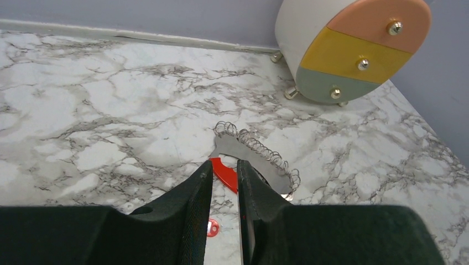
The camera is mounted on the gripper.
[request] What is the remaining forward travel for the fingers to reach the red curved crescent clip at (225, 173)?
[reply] About 106 mm
